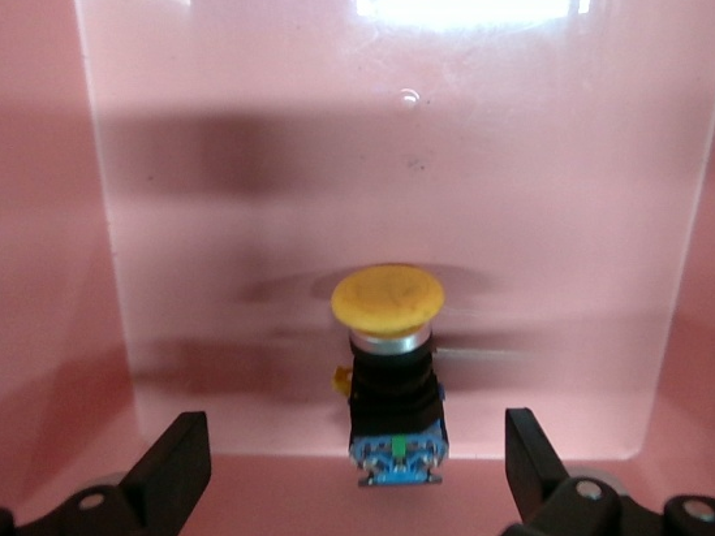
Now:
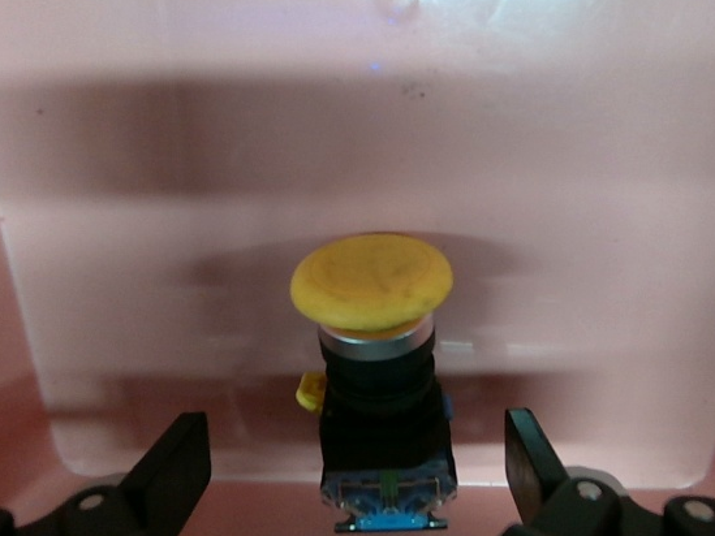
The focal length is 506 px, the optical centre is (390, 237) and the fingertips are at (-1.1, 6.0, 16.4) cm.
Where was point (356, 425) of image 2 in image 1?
[376, 402]
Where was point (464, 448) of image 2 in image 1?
[454, 426]
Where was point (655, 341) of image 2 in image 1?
[596, 342]
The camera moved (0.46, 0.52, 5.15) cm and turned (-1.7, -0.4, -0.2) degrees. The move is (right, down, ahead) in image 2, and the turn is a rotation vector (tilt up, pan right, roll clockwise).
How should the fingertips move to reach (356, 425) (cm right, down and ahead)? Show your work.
In image 1: (376, 402)
Lens distortion: small
Corrected for the turn = (376, 402) rotated by (1.7, 0.4, 0.2) degrees = (379, 385)
Parallax in y = 385 - 425 = -40 px
Pixels from centre = 385 - 237 = 148 px
Depth = (focal length * move down - pixels from centre * move ahead) / parallax = (506 * 0.52 - 148 * 5.15) / (-40) = (263.12 - 762.2) / (-40) = -499.08 / (-40) = 12.5 cm
Right of the camera = (x - centre x) * depth / focal length = (356 - 390) * 12.5 / 506 = -0.8 cm
Down from the camera = (y - centre y) * depth / focal length = (425 - 237) * 12.5 / 506 = 4.6 cm
From the fingertips = (right, down, depth) - fingertips = (-0.8, 4.6, 12.5) - (-1.1, 6.0, 16.4) = (0.3, -1.4, -3.9) cm
Between the fingers? maybe
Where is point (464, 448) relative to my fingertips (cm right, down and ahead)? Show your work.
In image 1: (454, 426)
Lens distortion: small
Corrected for the turn = (454, 426) rotated by (1.7, 0.4, 0.2) degrees = (456, 409)
Parallax in y = 409 - 448 = -39 px
Pixels from centre = 409 - 237 = 172 px
Depth = (focal length * move down - pixels from centre * move ahead) / parallax = (506 * 0.52 - 172 * 5.15) / (-39) = (263.12 - 885.8) / (-39) = -622.68 / (-39) = 16.0 cm
Right of the camera = (x - centre x) * depth / focal length = (464 - 390) * 16.0 / 506 = 2.3 cm
Down from the camera = (y - centre y) * depth / focal length = (448 - 237) * 16.0 / 506 = 6.7 cm
From the fingertips = (right, down, depth) - fingertips = (2.3, 6.7, 16.0) - (-1.1, 6.0, 16.4) = (3.4, 0.7, -0.4) cm
Between the fingers? maybe
